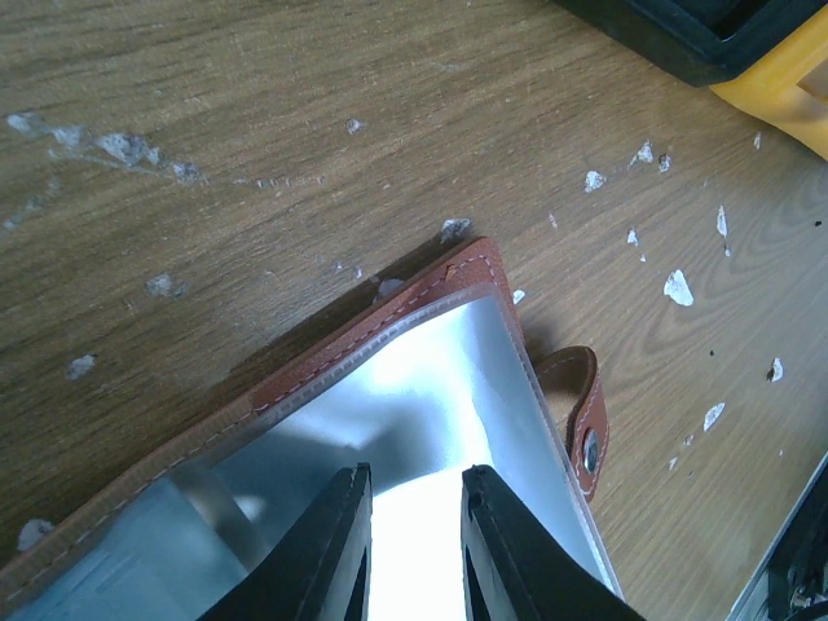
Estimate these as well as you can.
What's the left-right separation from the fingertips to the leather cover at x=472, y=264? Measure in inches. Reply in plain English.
It comes to 0.5in right.

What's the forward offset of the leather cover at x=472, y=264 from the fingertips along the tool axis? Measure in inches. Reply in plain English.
1.1in.

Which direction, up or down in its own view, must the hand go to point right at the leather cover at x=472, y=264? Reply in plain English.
In the picture, up.

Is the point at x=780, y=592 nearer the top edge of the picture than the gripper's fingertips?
No.

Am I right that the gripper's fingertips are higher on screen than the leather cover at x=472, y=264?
No.

